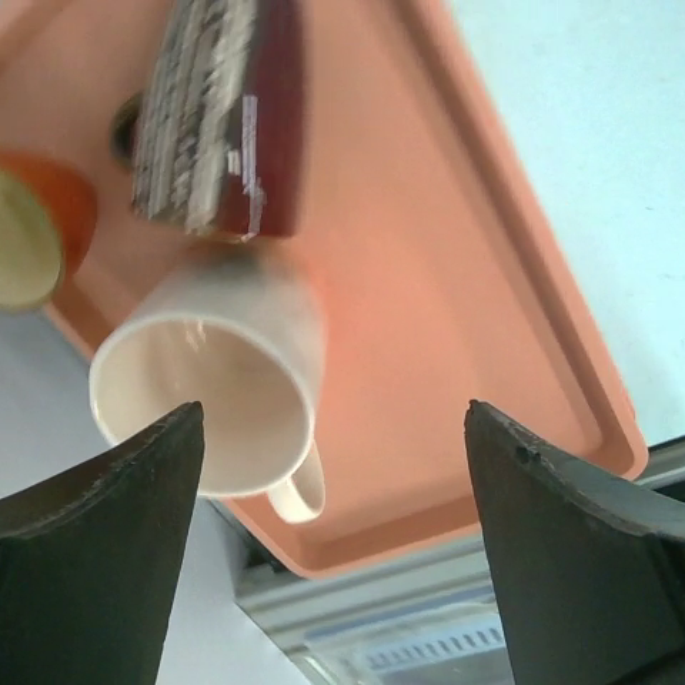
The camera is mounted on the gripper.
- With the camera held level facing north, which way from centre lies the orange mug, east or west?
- West
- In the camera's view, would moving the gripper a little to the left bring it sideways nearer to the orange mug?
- Yes
